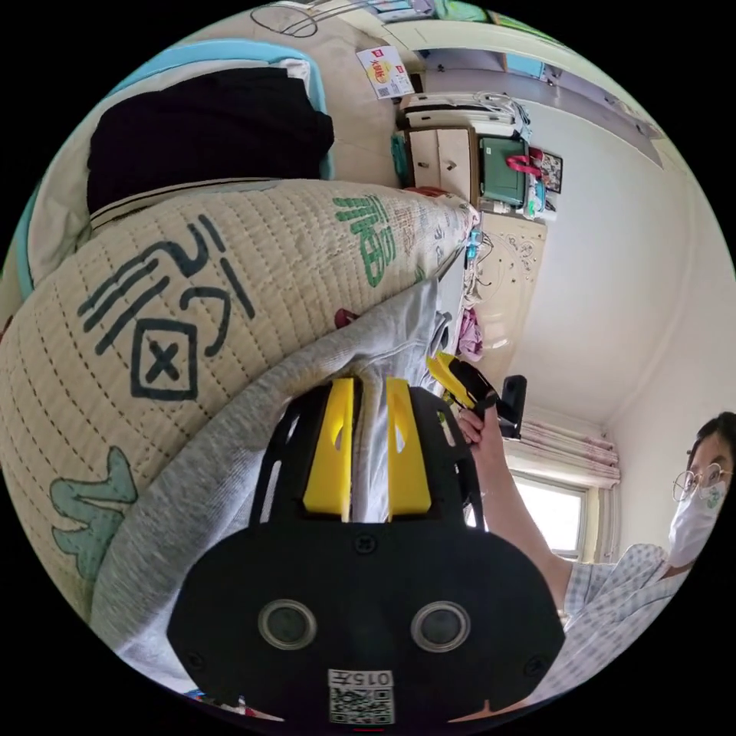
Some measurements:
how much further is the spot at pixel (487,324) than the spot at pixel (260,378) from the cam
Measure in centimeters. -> about 150.6 centimetres
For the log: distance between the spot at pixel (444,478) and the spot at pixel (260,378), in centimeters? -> about 8.4 centimetres
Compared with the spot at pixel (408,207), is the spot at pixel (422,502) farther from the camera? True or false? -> false
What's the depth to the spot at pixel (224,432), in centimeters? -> about 6.9 centimetres
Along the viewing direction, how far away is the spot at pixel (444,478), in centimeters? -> about 6.7 centimetres
